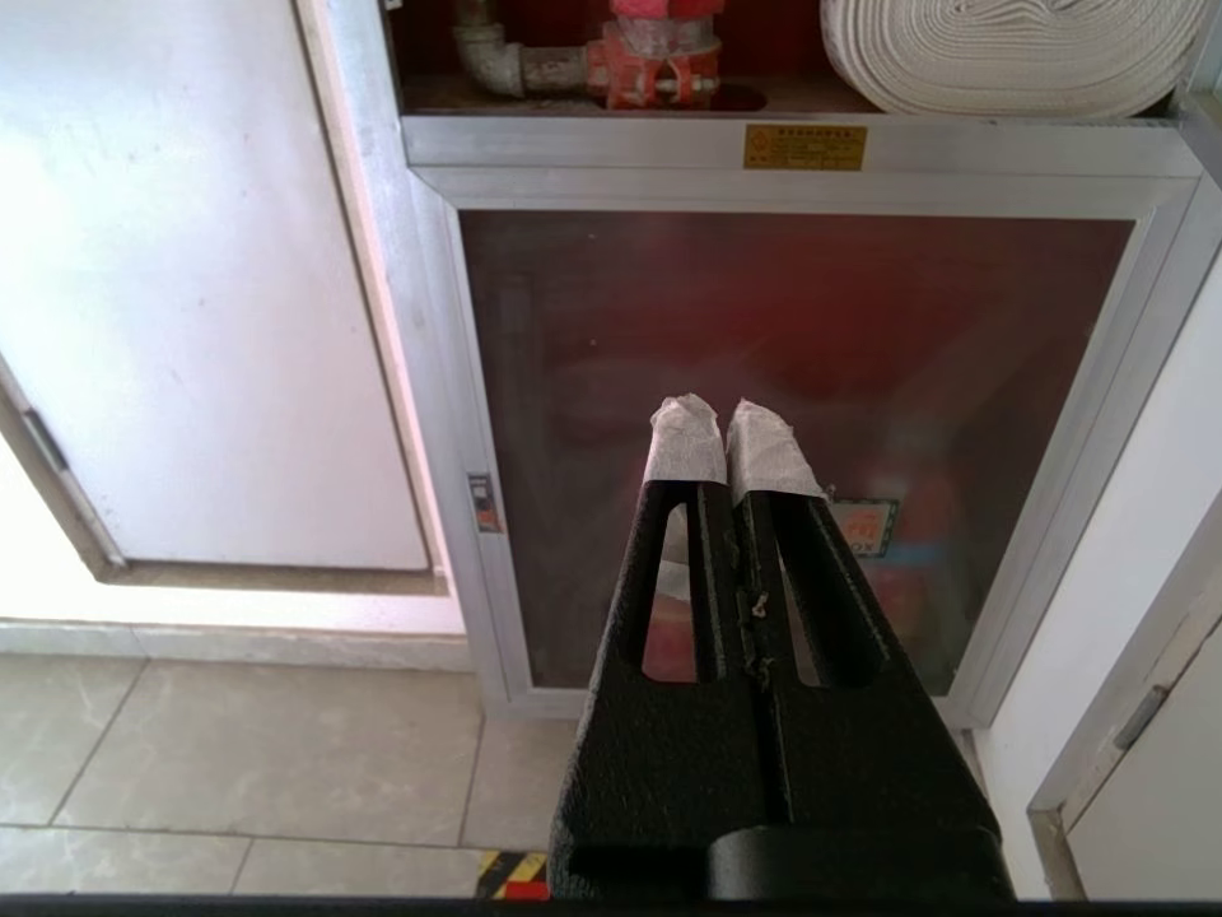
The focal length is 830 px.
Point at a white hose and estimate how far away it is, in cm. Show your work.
Position in the image: (1048, 59)
Endpoints: (831, 58), (1188, 58)
Size in the image = 1188 - 831 = 357 px
Actual size ≈ 26.4 cm
Depth = focal length · actual size / size in the image = 830 · 26.4 / 357 = 61.4 cm
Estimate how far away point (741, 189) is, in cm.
66.3
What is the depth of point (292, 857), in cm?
115.6
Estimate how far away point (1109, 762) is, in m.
0.917
